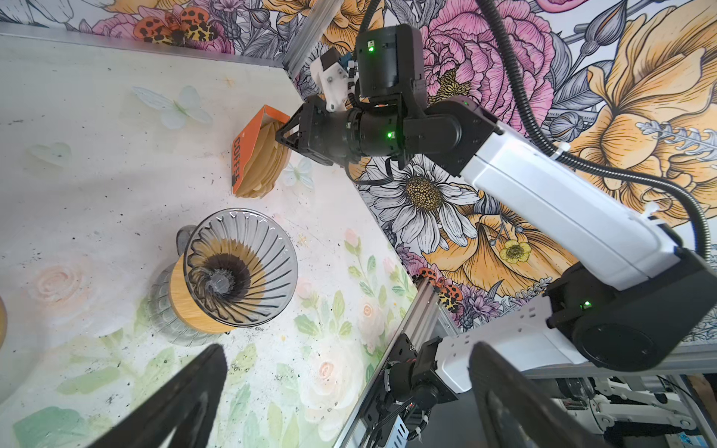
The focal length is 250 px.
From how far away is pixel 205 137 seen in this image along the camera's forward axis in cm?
46.6

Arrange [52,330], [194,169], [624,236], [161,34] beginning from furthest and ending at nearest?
[161,34], [194,169], [52,330], [624,236]

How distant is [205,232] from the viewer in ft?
0.777

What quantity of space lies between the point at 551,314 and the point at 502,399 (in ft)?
0.945

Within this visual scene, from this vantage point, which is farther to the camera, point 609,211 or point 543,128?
point 543,128

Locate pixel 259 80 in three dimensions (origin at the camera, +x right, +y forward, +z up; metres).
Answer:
(-0.223, 0.628, 0.314)

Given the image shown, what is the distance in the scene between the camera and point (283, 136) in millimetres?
394

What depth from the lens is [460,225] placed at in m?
0.659

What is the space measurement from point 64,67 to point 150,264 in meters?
0.301

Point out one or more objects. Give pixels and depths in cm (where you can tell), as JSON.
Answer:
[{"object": "dripper", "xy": [240, 263], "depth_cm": 29.4}, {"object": "glass carafe", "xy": [159, 306]}]

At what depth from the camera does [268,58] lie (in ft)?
2.324

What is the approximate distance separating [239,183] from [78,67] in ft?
0.887

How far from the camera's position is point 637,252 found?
0.228 metres

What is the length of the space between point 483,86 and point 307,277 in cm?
52.2

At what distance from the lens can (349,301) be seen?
0.530 meters

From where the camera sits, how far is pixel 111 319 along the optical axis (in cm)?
29.1

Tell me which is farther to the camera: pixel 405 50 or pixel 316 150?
pixel 316 150

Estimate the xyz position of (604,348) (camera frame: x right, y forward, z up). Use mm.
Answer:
(256, 252, -125)
